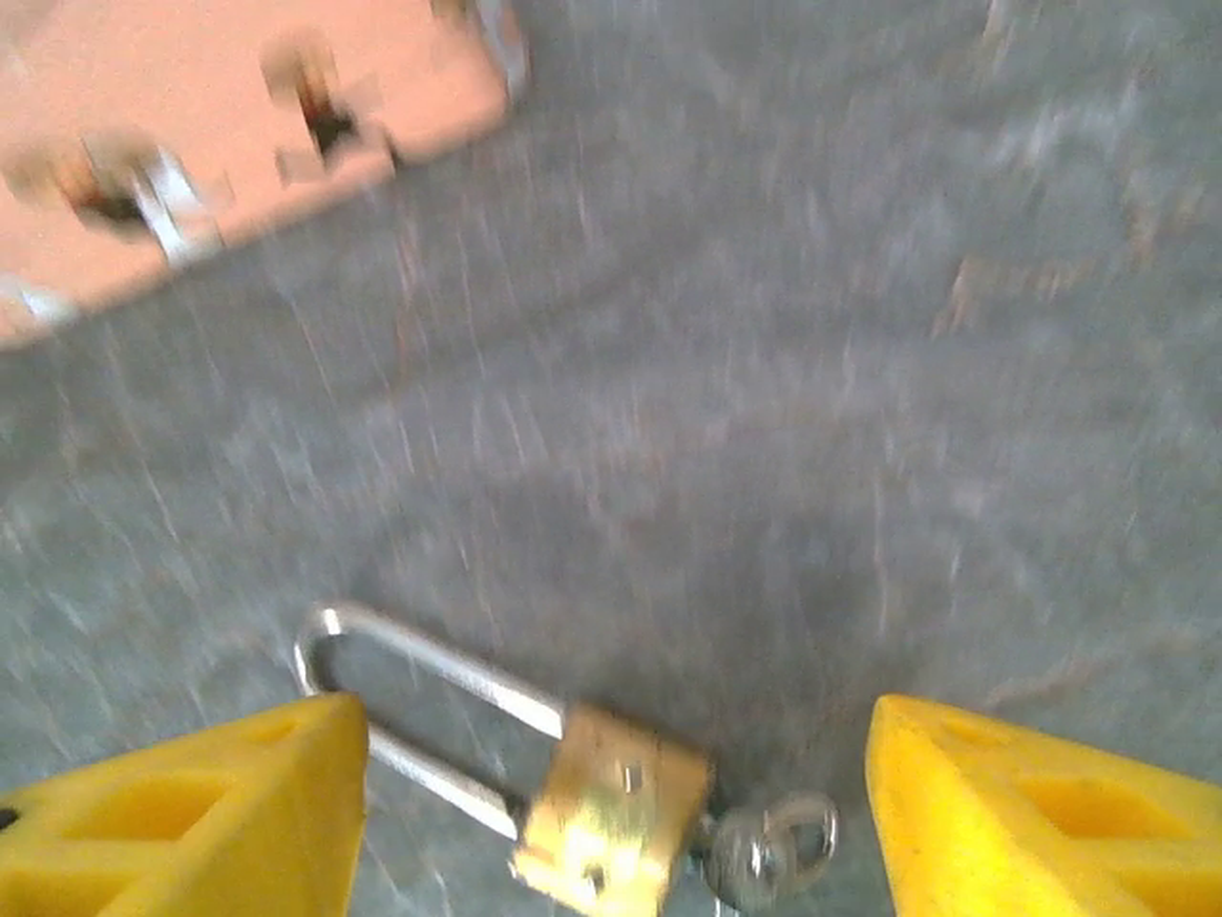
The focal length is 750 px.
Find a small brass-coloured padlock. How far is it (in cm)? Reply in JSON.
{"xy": [617, 816], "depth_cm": 11.8}
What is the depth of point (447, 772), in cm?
13.6
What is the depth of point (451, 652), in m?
0.139
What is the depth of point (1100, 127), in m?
0.133
